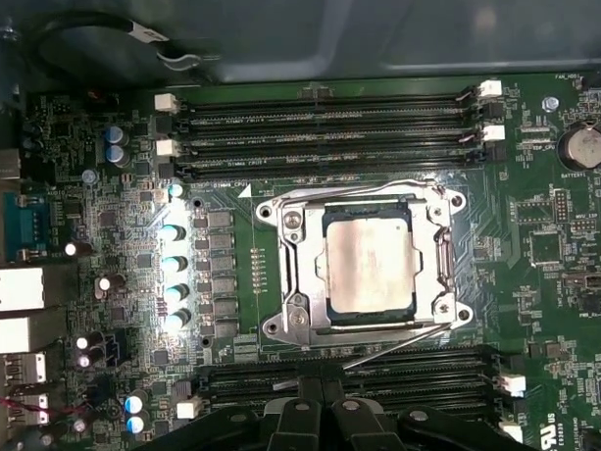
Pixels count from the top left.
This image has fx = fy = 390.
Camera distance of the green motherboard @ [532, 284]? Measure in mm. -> 198
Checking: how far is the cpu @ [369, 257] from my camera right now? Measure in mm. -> 185
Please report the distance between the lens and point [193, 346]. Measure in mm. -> 187
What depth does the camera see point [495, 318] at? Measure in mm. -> 196
